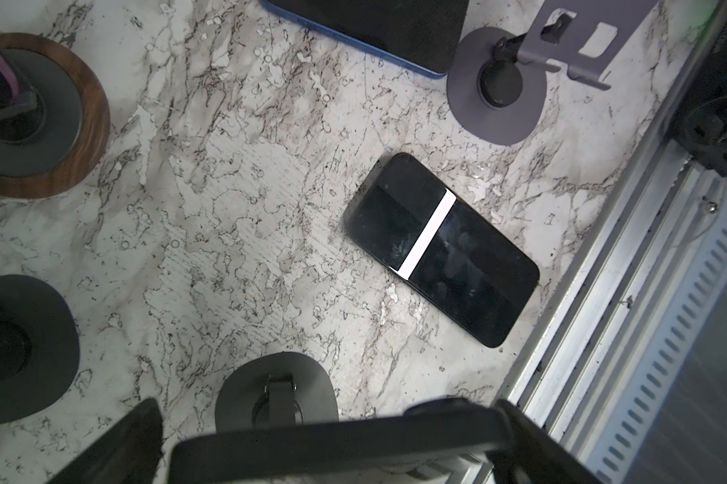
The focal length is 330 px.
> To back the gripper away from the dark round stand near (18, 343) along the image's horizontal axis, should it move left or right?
right
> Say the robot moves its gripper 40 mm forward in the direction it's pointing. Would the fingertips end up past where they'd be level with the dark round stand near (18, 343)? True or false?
False
